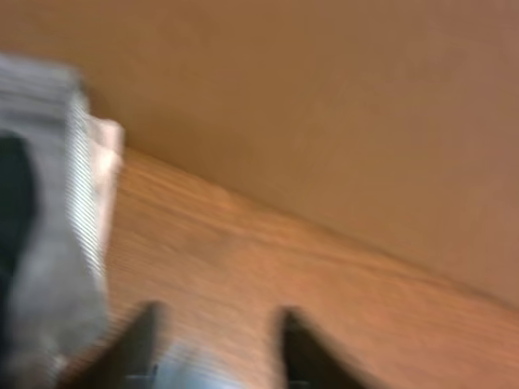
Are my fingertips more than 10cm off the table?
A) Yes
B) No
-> A
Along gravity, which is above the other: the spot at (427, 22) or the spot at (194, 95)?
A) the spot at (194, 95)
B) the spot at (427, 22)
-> B
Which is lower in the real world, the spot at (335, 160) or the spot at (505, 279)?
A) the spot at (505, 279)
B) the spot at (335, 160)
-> A
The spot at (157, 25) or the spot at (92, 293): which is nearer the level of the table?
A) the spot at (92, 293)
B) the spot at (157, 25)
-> A
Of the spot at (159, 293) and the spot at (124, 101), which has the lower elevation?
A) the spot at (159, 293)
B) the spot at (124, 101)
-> A
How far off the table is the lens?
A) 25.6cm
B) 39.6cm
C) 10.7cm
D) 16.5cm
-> A
